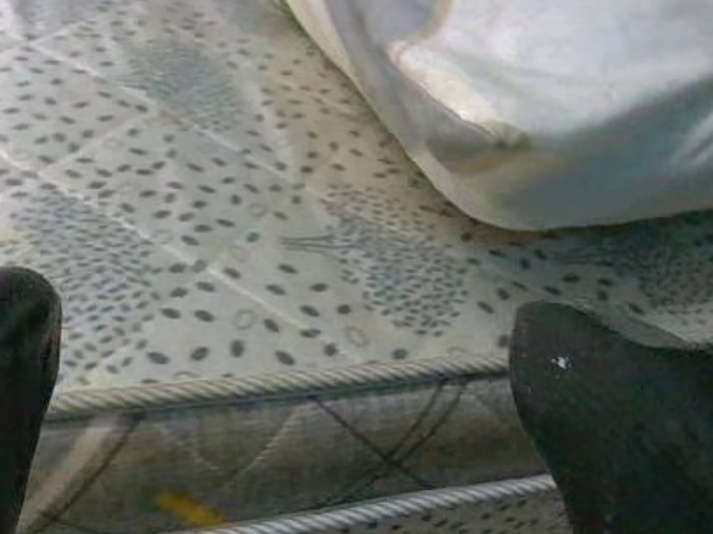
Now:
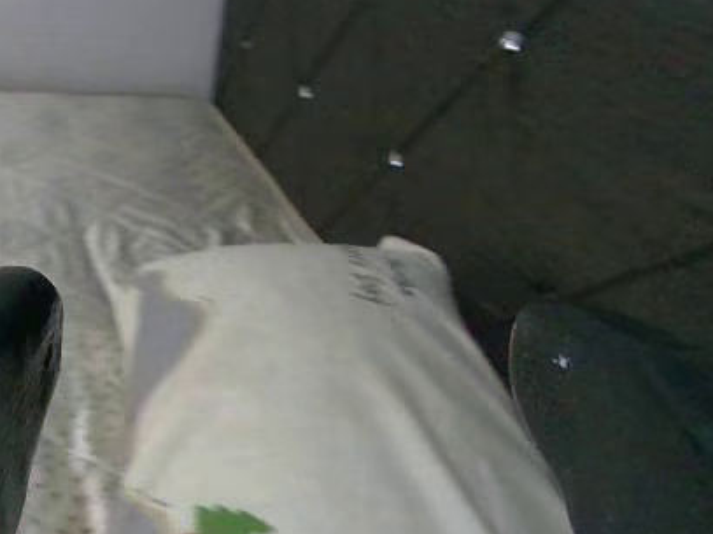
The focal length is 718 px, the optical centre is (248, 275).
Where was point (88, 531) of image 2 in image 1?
[198, 9]
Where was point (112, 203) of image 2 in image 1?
out of view
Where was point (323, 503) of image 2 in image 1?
out of view
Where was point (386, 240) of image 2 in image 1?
out of view
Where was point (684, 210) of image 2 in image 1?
out of view
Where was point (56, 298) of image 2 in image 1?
on the gripper
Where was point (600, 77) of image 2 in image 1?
out of view
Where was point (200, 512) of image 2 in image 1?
out of view
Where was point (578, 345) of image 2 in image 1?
on the gripper
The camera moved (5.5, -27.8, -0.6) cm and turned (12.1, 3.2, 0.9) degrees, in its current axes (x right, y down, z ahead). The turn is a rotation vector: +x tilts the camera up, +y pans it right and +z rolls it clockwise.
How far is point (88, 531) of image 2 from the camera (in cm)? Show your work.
Match in image 1: (198, 9)
Lens distortion: small
With the camera's turn undone = (198, 9) rotated by (-12.1, -3.2, -0.9) degrees = (158, 171)
Parallax in y = 171 - 531 = -360 px
Pixels from centre = 171 - 275 = -104 px
Depth = (focal length * move down - pixels from centre * move ahead) / parallax = (718 * (-27.8) - (-104) * (-0.6)) / (-360) = (-19960.4 - 62.4) / (-360) = -20022.8 / (-360) = 55.6 cm
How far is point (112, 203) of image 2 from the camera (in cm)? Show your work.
Match in image 1: out of view, so can't triangulate
Estimated depth: about 100.7 cm
